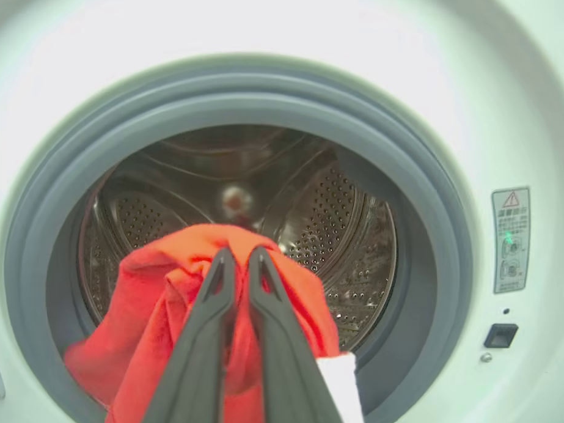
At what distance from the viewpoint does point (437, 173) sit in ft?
0.606

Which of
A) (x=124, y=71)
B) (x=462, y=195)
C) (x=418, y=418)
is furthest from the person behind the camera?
(x=418, y=418)

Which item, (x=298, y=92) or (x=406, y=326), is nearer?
(x=298, y=92)

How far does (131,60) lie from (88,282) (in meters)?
0.212

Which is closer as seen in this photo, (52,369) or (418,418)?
(52,369)

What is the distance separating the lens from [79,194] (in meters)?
0.157

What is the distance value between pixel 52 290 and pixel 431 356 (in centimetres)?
28.2

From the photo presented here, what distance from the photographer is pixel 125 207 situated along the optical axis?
452 mm

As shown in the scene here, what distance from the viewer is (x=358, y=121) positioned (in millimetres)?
164

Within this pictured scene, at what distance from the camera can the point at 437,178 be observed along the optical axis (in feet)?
0.609

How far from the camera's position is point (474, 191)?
0.195m

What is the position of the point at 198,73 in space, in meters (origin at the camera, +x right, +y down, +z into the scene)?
(-0.042, -0.070, 0.145)

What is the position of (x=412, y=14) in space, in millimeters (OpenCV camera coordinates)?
(63, -95, 147)

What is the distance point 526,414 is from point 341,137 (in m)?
0.277

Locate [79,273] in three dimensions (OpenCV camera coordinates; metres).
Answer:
(-0.169, 0.053, 0.228)

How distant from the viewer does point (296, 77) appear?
0.500 ft

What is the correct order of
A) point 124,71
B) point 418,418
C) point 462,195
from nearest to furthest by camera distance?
1. point 124,71
2. point 462,195
3. point 418,418

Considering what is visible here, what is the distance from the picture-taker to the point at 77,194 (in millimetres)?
156

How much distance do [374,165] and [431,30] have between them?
0.075 metres

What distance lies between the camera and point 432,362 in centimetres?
24.0

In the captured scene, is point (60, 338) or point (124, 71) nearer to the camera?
point (124, 71)

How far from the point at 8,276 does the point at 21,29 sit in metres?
0.146

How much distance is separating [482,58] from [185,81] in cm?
15.2
